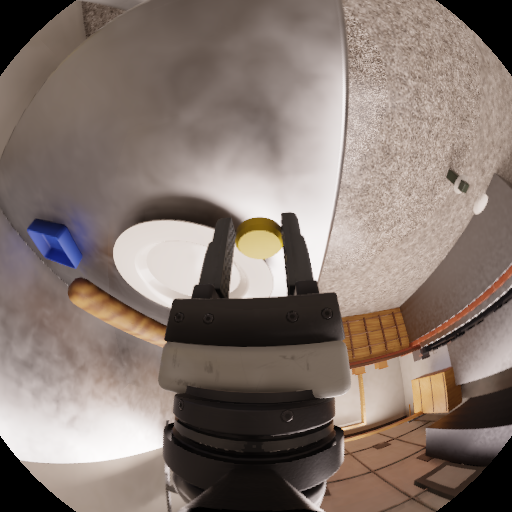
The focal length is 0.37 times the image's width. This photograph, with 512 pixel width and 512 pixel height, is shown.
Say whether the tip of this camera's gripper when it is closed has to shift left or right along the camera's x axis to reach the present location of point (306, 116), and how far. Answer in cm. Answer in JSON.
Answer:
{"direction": "right", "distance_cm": 4.4}

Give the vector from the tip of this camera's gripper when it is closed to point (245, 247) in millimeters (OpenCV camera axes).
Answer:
(-9, 16, 9)

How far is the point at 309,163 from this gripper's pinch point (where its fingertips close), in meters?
0.096

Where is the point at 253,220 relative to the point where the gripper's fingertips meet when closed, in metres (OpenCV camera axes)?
(-0.003, -0.002, -0.001)

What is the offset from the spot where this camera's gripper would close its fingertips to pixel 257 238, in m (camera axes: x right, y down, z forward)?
(0.000, 0.010, 0.001)

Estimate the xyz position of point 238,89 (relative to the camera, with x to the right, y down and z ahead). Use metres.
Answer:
(-0.015, -0.138, 0.113)

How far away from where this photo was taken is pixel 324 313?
6.3 cm

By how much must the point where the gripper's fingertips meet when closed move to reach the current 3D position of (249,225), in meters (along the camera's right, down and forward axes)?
(-0.005, 0.002, -0.003)

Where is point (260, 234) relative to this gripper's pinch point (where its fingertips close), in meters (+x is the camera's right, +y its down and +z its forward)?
(0.002, 0.008, -0.002)

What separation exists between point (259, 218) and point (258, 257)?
0.106 ft

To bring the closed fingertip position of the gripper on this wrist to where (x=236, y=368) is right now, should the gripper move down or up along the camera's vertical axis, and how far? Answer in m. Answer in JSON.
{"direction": "down", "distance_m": 0.059}

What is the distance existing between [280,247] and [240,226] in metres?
0.033

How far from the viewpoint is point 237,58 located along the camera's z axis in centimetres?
9.0

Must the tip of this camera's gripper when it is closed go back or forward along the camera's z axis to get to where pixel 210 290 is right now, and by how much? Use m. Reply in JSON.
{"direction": "back", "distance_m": 0.043}

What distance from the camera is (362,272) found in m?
1.927

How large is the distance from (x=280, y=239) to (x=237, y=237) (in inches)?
1.19

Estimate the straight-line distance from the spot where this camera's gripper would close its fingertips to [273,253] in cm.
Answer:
2.7

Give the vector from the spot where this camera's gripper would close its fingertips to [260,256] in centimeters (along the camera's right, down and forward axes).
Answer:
(0.3, 2.3, 1.6)

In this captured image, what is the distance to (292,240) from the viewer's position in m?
0.102

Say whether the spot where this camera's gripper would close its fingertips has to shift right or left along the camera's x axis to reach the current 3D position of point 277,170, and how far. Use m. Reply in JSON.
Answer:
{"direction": "right", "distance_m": 0.021}
